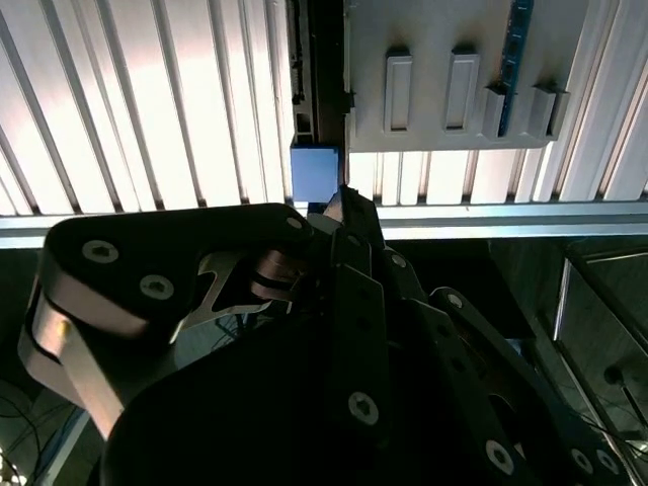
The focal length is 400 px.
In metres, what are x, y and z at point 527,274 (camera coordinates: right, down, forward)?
(0.707, 0.119, 1.379)

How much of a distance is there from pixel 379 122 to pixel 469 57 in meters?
0.076

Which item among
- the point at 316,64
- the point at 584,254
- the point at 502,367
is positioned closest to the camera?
the point at 502,367

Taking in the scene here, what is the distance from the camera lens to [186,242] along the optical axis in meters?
0.089

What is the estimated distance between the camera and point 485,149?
1.062ft

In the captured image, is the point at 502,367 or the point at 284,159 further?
the point at 284,159

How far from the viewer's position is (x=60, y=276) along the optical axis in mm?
70

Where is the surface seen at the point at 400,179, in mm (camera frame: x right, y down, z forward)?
(67, -53, 348)

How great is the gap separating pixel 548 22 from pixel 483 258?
3.703 ft

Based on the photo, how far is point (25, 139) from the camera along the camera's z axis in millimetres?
332

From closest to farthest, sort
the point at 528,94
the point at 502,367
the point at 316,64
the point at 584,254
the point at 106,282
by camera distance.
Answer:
the point at 106,282
the point at 502,367
the point at 316,64
the point at 528,94
the point at 584,254

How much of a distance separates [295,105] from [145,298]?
0.116 meters

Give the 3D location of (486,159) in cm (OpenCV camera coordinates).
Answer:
(13.7, -6.8, 33.5)

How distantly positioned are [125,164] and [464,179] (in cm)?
29.4

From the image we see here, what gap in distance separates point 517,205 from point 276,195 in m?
0.215

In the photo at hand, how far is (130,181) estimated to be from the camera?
1.157 feet

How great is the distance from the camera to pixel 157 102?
316mm

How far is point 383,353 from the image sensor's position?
0.078 m

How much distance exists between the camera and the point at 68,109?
319mm

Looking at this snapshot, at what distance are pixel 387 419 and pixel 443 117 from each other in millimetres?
284

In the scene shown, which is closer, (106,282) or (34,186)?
(106,282)

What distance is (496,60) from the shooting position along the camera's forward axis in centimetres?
28.8
